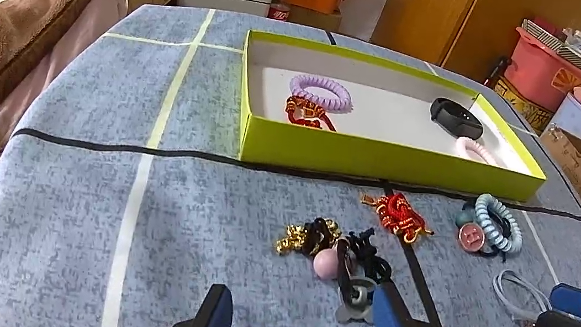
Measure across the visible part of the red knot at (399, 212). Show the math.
Physical size ≈ 2.2 cm
Edge pixels: (383, 227), (410, 204)
Apparent size = sqrt((410 - 383)^2 + (227 - 204)^2) = 35 px
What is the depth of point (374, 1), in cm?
158.3
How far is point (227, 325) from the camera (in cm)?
11.0
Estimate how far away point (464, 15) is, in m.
0.92
